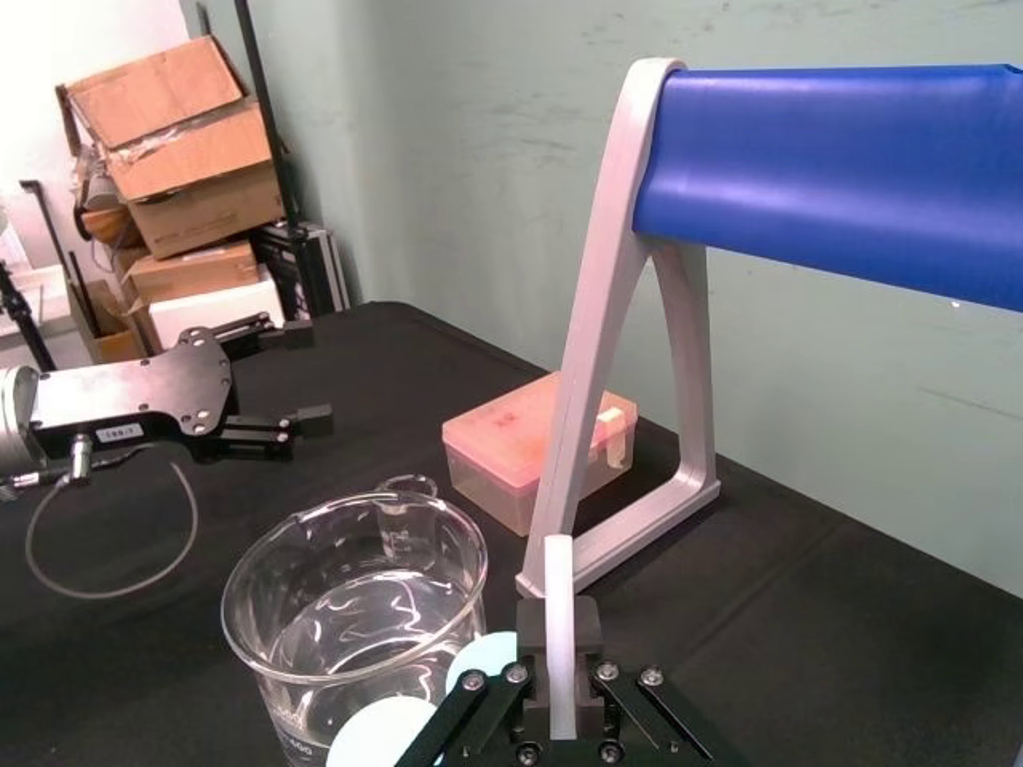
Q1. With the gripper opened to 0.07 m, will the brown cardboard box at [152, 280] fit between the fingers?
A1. No.

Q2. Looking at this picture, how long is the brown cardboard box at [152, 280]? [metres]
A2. The real-world length of the brown cardboard box at [152, 280] comes to approximately 0.291 m.

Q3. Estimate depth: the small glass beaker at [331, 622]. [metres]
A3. From the viewpoint of this photo, the small glass beaker at [331, 622] is 0.260 m away.

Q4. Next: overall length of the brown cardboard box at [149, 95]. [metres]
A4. At its longest, the brown cardboard box at [149, 95] measures roughly 0.346 m.

